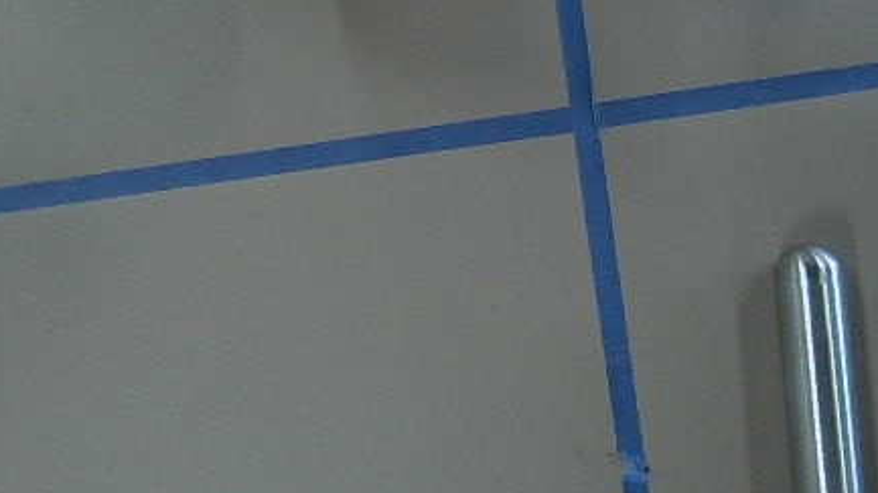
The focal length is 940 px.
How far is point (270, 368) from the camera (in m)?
0.363
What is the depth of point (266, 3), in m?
0.360
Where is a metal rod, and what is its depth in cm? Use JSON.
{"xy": [824, 441], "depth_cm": 34.6}
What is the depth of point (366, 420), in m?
0.363
